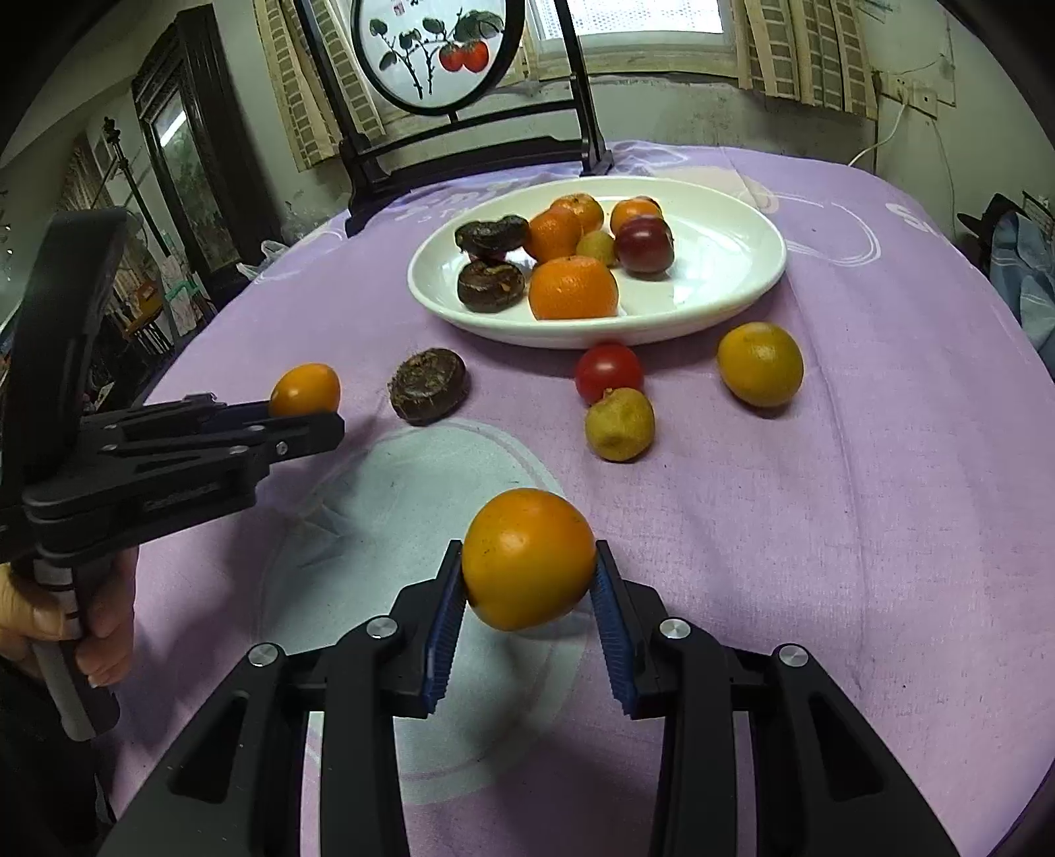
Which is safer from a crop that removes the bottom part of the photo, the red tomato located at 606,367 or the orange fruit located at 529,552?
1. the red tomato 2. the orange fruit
1.
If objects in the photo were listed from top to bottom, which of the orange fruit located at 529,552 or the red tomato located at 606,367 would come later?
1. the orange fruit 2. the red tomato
1.
